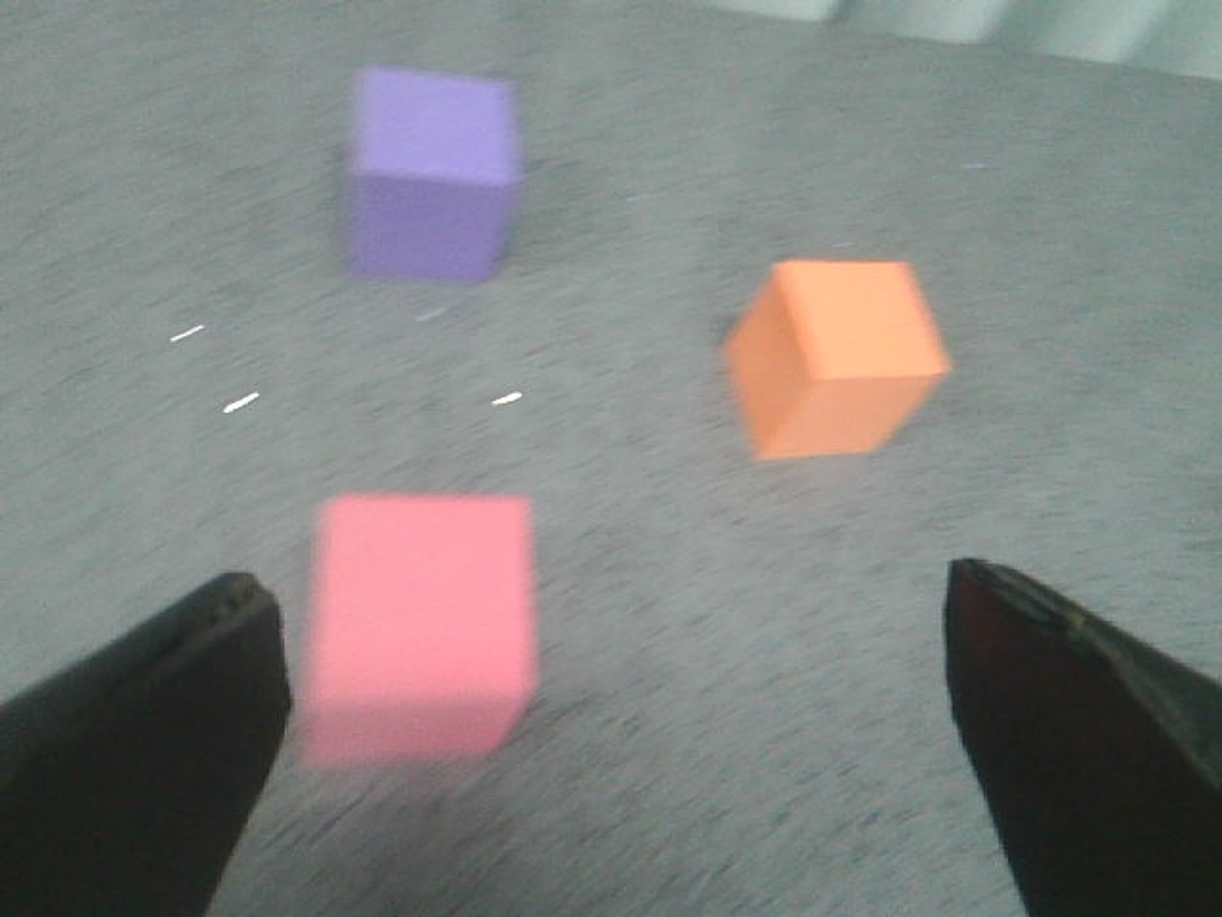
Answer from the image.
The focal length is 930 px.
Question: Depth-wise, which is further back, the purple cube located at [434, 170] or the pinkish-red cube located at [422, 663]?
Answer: The purple cube

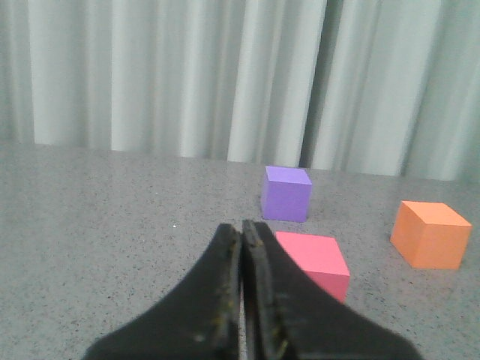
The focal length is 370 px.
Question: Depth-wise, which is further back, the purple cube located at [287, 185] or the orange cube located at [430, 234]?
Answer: The purple cube

